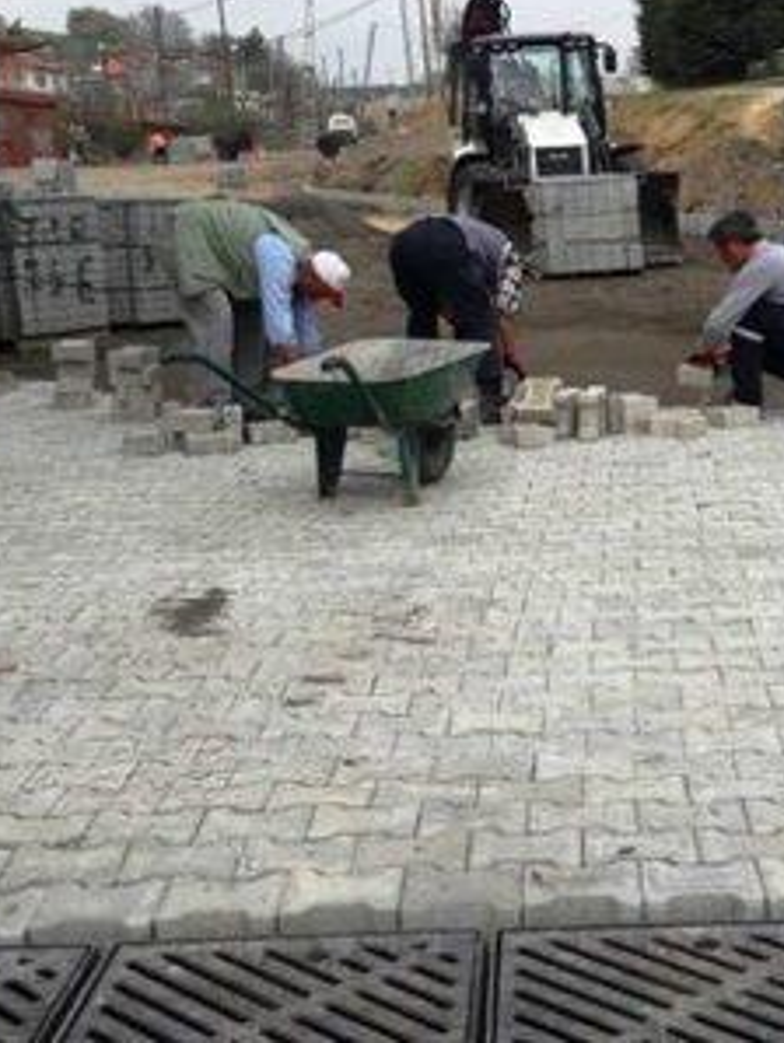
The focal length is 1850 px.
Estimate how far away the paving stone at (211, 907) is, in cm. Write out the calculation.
Opposite edges: (156, 920), (281, 907)
Real size: about 24.8 cm
Size in the image = sqrt((281 - 156)^2 + (920 - 907)^2) = 126 px
Distance = focal length * real size / size in the image = 1850 * 24.8 / 126 = 364.1 cm
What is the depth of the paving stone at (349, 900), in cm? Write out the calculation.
Opposite edges: (284, 900), (401, 901)
Real size: about 22.9 cm
Size in the image = sqrt((401 - 284)^2 + (901 - 900)^2) = 117 px
Distance = focal length * real size / size in the image = 1850 * 22.9 / 117 = 362.1 cm
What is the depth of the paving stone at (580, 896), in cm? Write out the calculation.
Opposite edges: (526, 899), (640, 896)
Real size: about 22.9 cm
Size in the image = sqrt((640 - 526)^2 + (899 - 896)^2) = 114 px
Distance = focal length * real size / size in the image = 1850 * 22.9 / 114 = 371.6 cm
